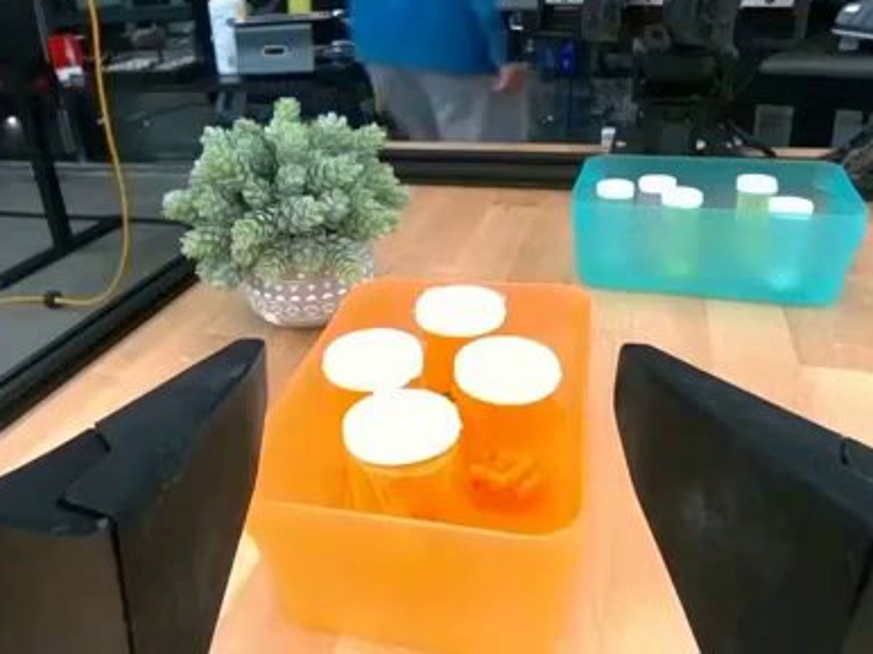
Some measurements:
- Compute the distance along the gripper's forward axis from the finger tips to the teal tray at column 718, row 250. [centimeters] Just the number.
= 35.9
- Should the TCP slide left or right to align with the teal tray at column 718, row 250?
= right
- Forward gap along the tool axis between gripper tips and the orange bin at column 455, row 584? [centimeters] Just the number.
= 9.8
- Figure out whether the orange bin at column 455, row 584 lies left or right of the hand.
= right
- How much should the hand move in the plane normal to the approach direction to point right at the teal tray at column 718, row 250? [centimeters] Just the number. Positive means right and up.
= [21.2, -10.7]
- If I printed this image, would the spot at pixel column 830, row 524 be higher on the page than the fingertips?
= no
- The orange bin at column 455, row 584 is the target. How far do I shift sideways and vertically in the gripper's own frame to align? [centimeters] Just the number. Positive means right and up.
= [1.5, -13.5]
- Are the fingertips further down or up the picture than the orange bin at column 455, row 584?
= up
